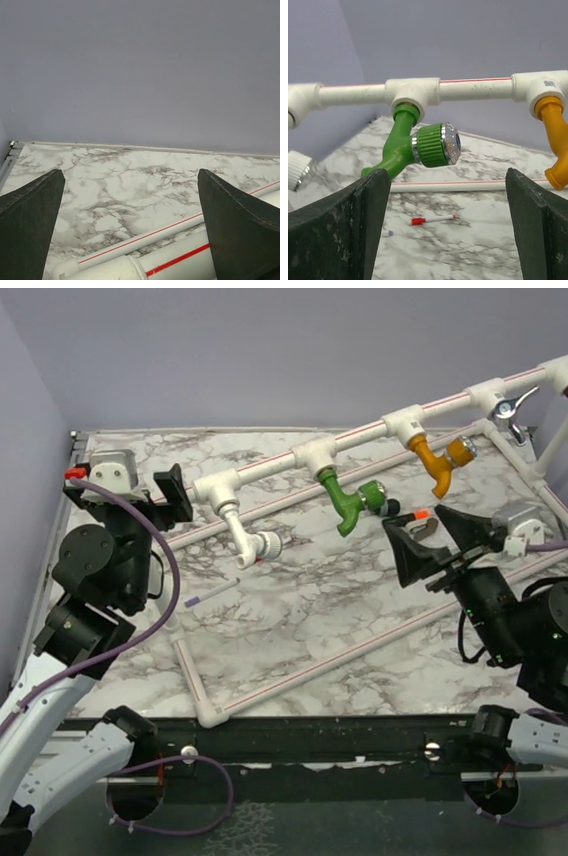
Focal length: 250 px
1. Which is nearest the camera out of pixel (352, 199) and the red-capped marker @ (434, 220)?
pixel (352, 199)
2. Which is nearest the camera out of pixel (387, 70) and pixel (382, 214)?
pixel (382, 214)
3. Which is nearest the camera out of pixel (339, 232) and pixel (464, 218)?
pixel (339, 232)
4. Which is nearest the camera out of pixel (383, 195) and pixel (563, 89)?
pixel (383, 195)
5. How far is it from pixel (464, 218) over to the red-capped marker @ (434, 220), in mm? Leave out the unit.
73
